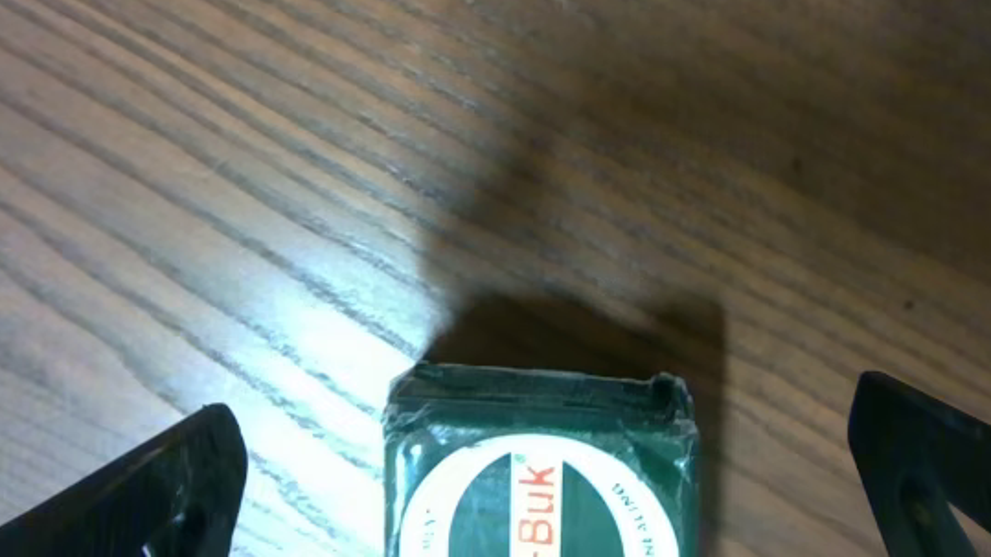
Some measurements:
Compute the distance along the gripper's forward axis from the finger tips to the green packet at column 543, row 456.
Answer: 0.5 inches
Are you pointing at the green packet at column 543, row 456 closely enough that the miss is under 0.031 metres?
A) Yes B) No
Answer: A) Yes
